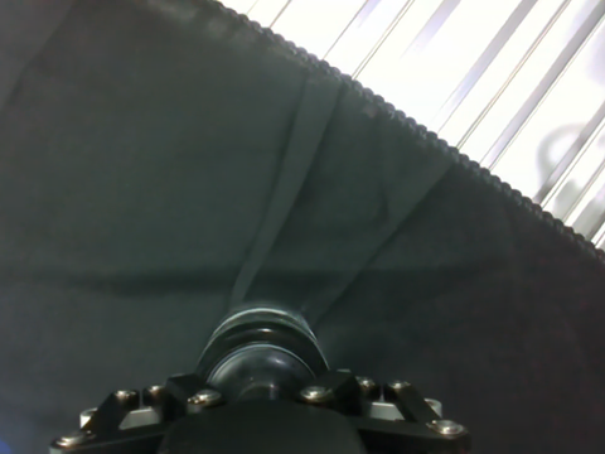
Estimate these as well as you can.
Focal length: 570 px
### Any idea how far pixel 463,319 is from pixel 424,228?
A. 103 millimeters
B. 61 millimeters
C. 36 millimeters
B

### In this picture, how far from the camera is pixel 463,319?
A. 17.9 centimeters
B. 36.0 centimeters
B

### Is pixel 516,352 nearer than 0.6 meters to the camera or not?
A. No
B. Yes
B

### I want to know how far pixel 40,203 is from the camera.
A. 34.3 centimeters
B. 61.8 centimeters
A

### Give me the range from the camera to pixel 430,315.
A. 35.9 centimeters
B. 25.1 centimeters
A

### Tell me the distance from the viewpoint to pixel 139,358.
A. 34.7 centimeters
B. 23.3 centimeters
A

